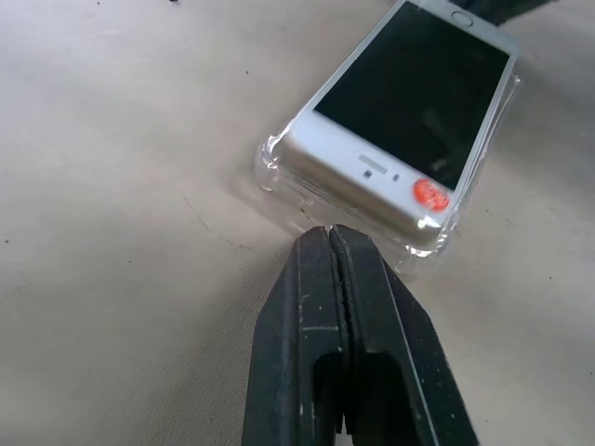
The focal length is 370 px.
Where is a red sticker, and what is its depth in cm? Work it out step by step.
Position in the image: (429, 195)
Endpoints: (414, 183), (445, 207)
Span in pixels = √((445 − 414)² + (207 − 183)²) = 39 px
Actual span ≈ 1.1 cm
Depth = focal length × actual span / span in pixels = 370 × 1.1 / 39 = 10.4 cm
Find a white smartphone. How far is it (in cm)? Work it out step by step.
Position in the image: (391, 135)
Endpoints: (339, 68), (480, 148)
Span in pixels = √((480 − 339)² + (148 − 68)²) = 162 px
Actual span ≈ 5.6 cm
Depth = focal length × actual span / span in pixels = 370 × 5.6 / 162 = 12.8 cm
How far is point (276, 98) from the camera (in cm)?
12.8
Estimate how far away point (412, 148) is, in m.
0.116
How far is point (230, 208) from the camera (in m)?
0.107
